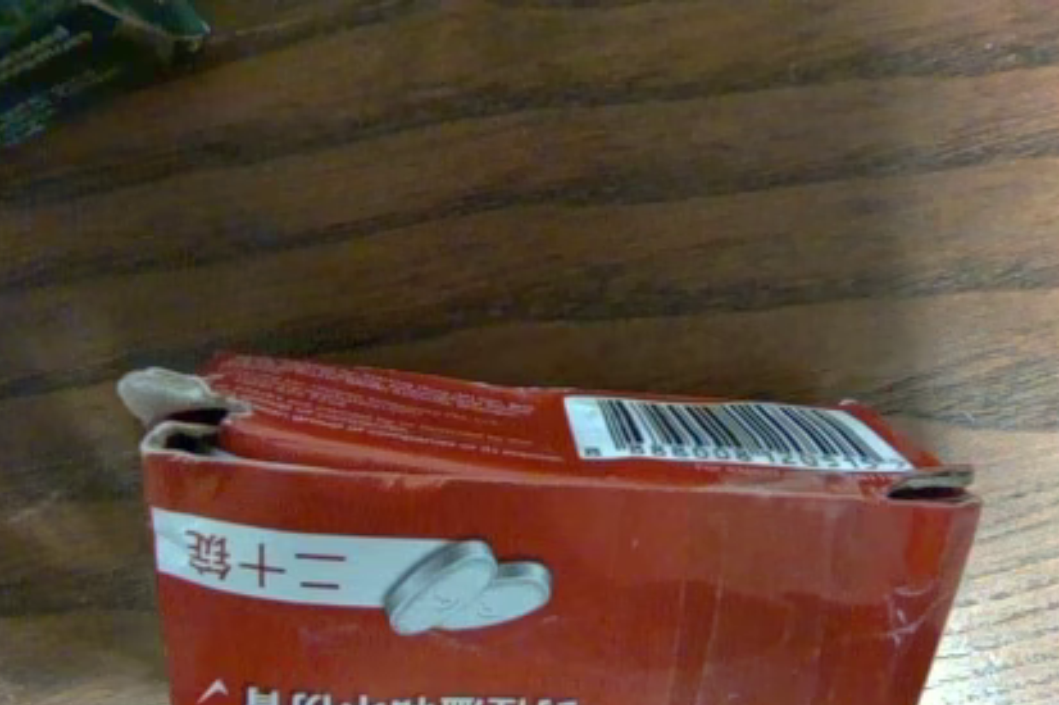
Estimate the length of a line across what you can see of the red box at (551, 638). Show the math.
True size ~ 6.4 cm
Edges: (165, 638), (937, 638)
Size in the image = 937 - 165 = 772 px
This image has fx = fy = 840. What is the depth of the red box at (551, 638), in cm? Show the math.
Distance = focal length * true size / size in the image = 840 * 6.4 / 772 = 7.0 cm
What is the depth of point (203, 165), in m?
0.09
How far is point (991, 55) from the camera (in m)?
0.09
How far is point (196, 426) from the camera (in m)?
0.06
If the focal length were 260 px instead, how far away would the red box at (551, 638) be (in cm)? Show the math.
Distance = focal length * true size / size in the image = 260 * 6.4 / 772 = 2.2 cm
